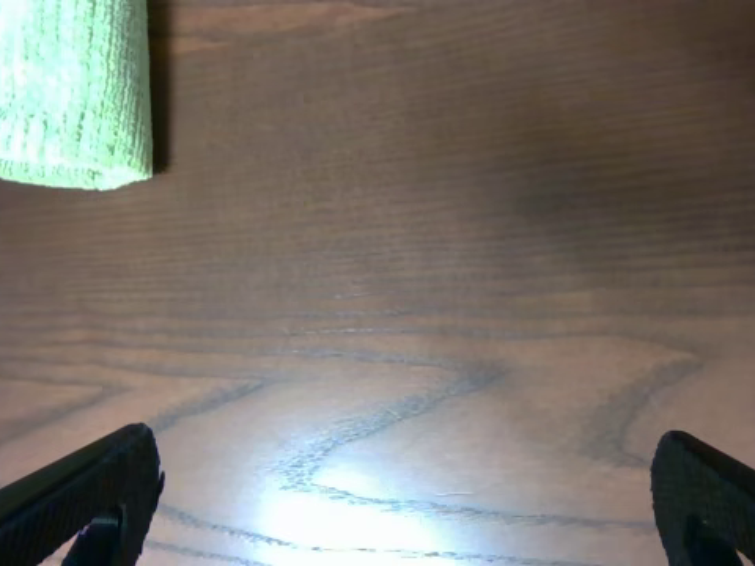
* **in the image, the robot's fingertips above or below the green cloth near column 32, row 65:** below
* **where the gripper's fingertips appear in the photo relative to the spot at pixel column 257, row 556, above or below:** above
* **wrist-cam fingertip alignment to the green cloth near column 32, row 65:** 0.187 m left, then 0.064 m up
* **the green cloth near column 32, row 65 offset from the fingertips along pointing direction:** 0.204 m
